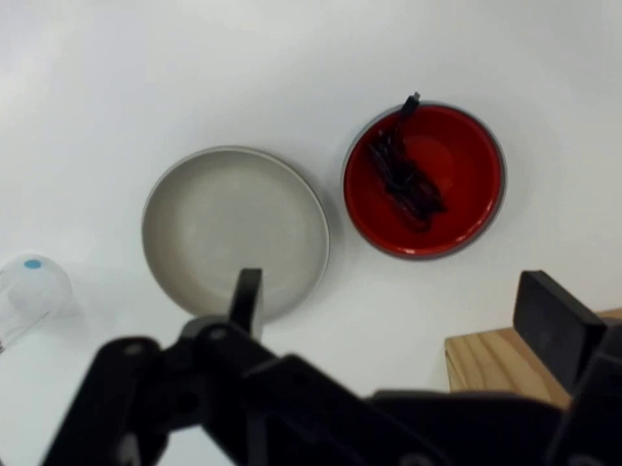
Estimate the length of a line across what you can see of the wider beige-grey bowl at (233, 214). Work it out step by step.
Actual size ~ 22.1 cm
Opposite edges: (142, 226), (329, 238)
Apparent size = sqrt((329 - 142)**2 + (238 - 226)**2) = 187 px
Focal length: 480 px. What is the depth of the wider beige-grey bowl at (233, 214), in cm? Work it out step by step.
Distance from the camera = focal length * actual size / apparent size = 480 * 22.1 / 187 = 56.7 cm
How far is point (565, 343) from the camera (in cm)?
13.2
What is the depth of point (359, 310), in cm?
63.7
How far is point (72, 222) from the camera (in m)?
0.606
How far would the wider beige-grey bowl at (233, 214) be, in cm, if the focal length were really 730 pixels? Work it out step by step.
Distance from the camera = focal length * actual size / apparent size = 730 * 22.1 / 187 = 86.3 cm
